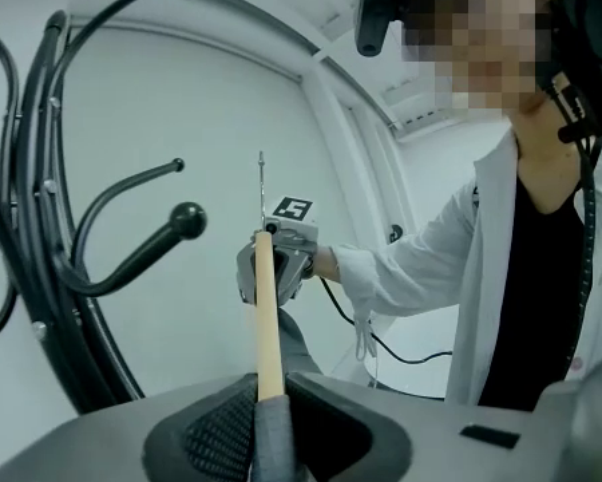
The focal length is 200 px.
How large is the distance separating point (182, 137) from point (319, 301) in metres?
1.034

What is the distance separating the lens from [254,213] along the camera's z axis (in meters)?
0.896

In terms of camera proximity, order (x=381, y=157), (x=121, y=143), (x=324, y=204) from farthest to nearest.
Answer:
(x=381, y=157) → (x=324, y=204) → (x=121, y=143)

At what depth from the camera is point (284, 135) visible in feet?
4.010

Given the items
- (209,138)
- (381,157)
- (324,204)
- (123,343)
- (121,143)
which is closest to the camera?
(123,343)

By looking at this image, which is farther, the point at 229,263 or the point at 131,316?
the point at 229,263

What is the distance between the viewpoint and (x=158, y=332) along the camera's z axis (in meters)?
0.474

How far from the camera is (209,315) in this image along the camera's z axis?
2.037ft

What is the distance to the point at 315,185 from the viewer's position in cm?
135.0

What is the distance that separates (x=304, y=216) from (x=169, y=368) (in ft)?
2.015

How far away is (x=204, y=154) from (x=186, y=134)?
0.112m

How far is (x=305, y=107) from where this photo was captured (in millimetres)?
1569

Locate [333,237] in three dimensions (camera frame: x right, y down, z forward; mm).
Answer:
(224, -25, 1394)

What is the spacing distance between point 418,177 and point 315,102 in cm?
277.8

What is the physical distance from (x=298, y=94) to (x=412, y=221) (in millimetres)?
1957

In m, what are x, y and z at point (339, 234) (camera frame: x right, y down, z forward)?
(0.272, -0.045, 1.455)

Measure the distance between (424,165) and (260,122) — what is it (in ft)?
11.483

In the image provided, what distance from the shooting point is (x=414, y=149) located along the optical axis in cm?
350.4

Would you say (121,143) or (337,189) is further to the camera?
(337,189)

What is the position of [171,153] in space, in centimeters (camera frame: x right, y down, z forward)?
(-46.7, -34.8, 65.0)

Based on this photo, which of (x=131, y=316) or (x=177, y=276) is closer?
(x=131, y=316)

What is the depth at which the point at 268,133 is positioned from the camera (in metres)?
1.109

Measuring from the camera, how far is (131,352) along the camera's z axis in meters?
0.395
